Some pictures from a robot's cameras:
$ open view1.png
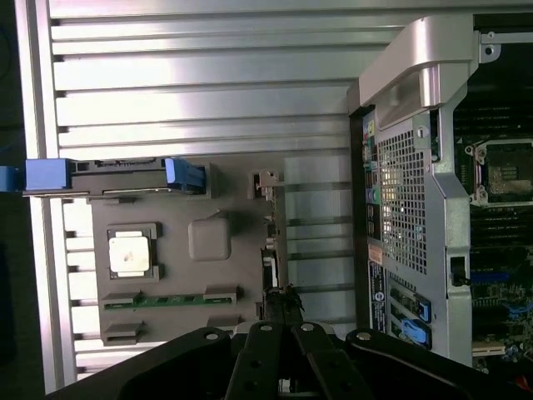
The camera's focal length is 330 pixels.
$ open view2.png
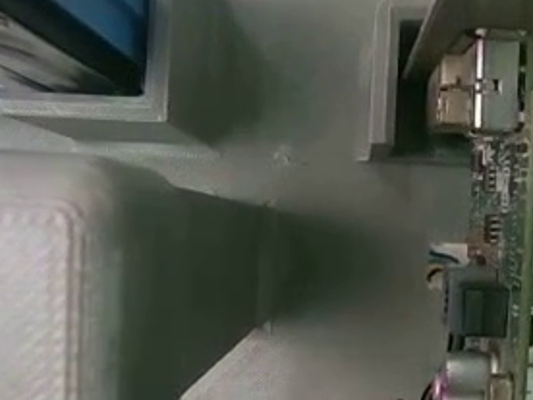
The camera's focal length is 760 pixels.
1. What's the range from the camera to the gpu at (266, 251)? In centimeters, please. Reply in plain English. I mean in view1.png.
Looks like 31.1 cm.
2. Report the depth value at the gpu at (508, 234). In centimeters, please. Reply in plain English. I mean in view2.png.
That's 11.3 cm.
